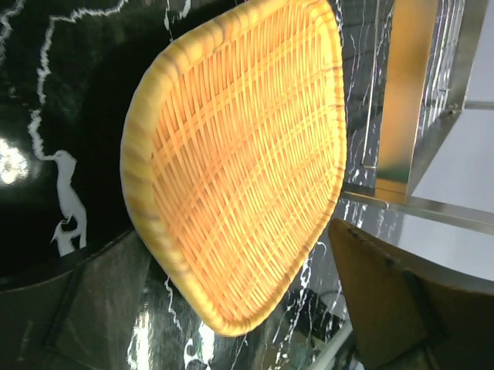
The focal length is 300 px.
[request] tcp to the woven plate at pixel <234, 140> along the approach axis, how far
[reply] 0.054 m.
[request] how much to nudge the hand left or right for the woven plate at pixel <234, 140>
[reply] Left: 0.007 m.
